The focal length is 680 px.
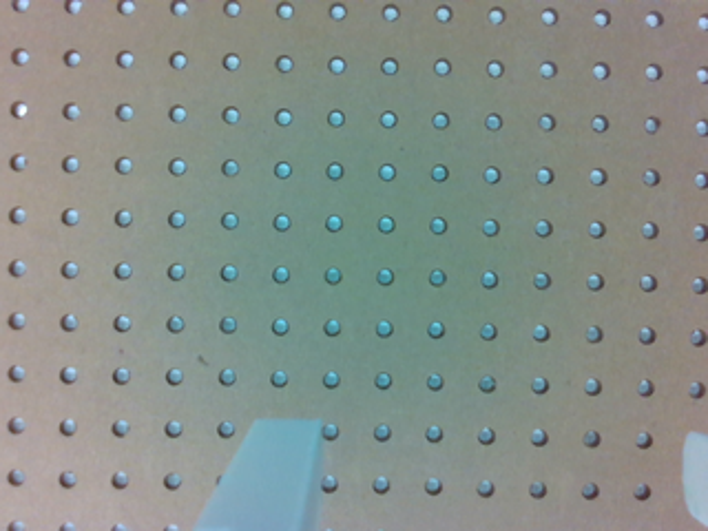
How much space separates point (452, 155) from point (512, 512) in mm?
175

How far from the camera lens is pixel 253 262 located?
1.078 ft

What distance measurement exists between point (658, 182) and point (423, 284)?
121 millimetres

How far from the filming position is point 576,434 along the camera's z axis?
33.0 cm

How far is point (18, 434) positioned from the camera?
337mm

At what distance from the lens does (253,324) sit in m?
0.330

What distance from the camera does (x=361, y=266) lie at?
327 millimetres

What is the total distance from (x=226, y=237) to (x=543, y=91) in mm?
167

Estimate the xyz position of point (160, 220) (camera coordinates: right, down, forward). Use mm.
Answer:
(-95, -21, 331)

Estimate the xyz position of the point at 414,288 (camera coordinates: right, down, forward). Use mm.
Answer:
(29, 12, 328)

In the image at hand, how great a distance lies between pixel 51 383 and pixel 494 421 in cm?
21.7

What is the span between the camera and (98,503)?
1.103 ft

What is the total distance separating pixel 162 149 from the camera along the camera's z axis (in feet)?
1.083

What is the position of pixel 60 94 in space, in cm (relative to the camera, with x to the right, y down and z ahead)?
(-14.3, -8.3, 33.2)

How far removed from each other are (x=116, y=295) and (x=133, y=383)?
0.044 metres

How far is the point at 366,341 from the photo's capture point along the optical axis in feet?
1.079

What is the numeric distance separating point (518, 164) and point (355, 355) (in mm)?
121

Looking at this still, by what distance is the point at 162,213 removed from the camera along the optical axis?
0.331 metres
